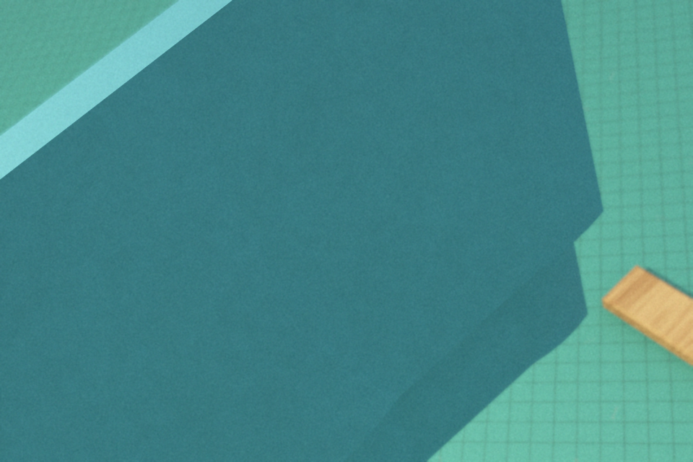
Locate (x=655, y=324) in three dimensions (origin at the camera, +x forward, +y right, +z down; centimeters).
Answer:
(54.8, 16.9, 5.1)

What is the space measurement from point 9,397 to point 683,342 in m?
0.41

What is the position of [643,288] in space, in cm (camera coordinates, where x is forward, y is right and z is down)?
(56.4, 16.7, 3.2)

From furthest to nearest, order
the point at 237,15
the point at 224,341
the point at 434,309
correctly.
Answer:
the point at 434,309
the point at 224,341
the point at 237,15

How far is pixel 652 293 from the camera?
22.06 inches

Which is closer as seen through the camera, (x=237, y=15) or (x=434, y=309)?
(x=237, y=15)

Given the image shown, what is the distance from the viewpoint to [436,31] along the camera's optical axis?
0.804ft

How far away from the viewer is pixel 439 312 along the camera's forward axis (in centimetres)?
30.2

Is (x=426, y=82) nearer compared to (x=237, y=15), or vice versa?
(x=237, y=15)

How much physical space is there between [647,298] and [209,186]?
1.292ft

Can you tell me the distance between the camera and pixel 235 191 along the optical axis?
8.99 inches

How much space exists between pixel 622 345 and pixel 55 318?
16.17 inches

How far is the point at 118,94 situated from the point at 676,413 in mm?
413

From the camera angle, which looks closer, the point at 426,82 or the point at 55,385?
the point at 55,385

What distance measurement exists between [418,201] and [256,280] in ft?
0.17

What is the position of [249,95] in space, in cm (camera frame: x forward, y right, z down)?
(21.8, -2.1, -3.0)

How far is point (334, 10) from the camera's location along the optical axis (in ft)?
0.73

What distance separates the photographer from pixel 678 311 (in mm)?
548

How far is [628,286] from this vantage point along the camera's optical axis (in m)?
0.57

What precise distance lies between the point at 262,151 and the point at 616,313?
38.7 centimetres

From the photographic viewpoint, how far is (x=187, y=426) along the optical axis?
25.7 centimetres

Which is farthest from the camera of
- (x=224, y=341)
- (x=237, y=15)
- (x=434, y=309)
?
(x=434, y=309)

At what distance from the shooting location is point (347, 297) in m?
0.27
